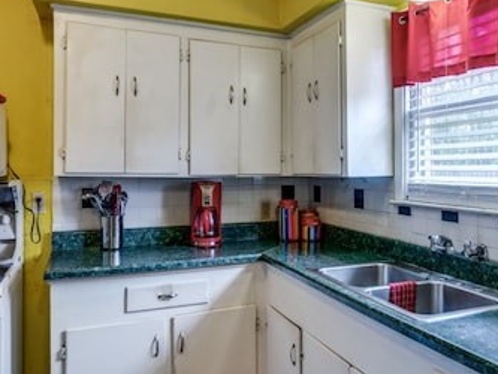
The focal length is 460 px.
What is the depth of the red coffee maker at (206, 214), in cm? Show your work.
Endpoints: (206, 180), (205, 248)
Real span ≈ 37.4 cm
Span in pixels = √((206 - 205)² + (248 - 180)²) = 68 px
Depth = focal length × real span / span in pixels = 460 × 37.4 / 68 = 253.0 cm
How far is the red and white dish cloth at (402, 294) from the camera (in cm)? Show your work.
Endpoints: (411, 280), (411, 312)
Real span ≈ 12.5 cm
Span in pixels = 312 - 280 = 32 px
Depth = focal length × real span / span in pixels = 460 × 12.5 / 32 = 179.7 cm
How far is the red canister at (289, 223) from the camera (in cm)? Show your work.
Endpoints: (287, 199), (289, 243)
Real span ≈ 26.3 cm
Span in pixels = √((289 - 287)² + (243 - 199)²) = 44 px
Depth = focal length × real span / span in pixels = 460 × 26.3 / 44 = 275.0 cm
